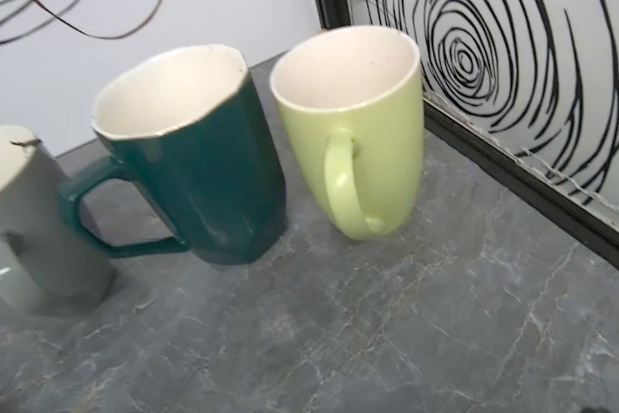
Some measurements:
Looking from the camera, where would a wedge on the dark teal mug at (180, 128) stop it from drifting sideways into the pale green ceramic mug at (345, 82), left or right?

Right.

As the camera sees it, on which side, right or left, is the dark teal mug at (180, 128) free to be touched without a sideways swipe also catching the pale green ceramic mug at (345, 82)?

Left.

